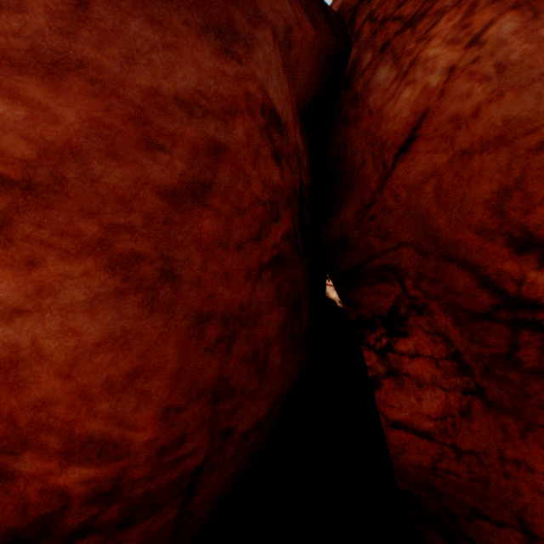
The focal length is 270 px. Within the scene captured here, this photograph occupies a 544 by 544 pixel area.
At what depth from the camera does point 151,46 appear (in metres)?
1.95

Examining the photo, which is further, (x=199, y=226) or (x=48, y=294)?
(x=199, y=226)

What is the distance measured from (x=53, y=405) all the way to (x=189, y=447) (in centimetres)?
116

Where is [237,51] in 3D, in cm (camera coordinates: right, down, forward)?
(-28, -179, 220)

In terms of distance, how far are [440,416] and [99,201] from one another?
4.57m

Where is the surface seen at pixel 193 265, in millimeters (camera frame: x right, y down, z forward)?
(-576, -47, 1994)

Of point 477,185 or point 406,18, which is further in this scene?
point 406,18

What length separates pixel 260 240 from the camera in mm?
2619

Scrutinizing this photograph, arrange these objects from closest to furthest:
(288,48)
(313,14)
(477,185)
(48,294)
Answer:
(48,294)
(288,48)
(477,185)
(313,14)

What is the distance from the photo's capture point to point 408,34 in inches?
140

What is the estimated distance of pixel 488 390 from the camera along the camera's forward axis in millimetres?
3287

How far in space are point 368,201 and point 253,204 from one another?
271 cm

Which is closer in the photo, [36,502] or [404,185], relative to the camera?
[36,502]

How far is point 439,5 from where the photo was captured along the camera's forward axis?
3312 millimetres

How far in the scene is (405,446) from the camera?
392 cm

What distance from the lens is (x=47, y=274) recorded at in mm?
1622

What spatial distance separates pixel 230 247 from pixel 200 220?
37 centimetres

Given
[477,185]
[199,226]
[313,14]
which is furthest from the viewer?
[313,14]

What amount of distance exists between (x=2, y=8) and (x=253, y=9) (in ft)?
5.66

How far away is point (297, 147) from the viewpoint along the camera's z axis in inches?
132

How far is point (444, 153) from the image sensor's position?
3.24 m

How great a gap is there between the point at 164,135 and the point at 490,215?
11.0ft

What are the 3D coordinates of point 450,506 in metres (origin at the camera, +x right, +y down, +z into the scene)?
(2.32, 3.05, 3.54)
